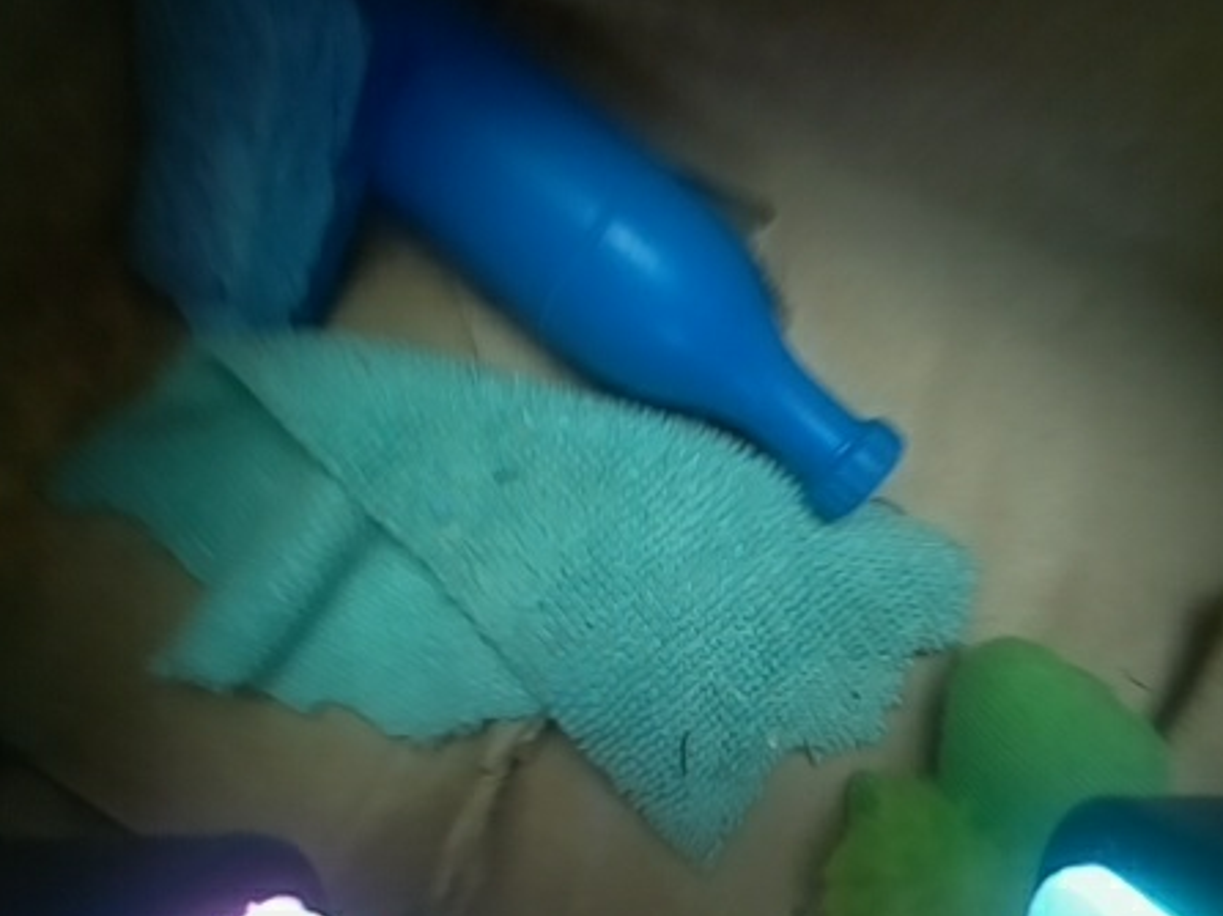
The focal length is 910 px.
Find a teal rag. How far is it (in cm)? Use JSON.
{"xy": [434, 547], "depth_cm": 15.2}
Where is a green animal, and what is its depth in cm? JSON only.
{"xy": [928, 876], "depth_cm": 13.8}
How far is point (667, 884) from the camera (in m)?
0.16
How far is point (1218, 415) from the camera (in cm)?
16.4
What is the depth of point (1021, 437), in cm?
16.3
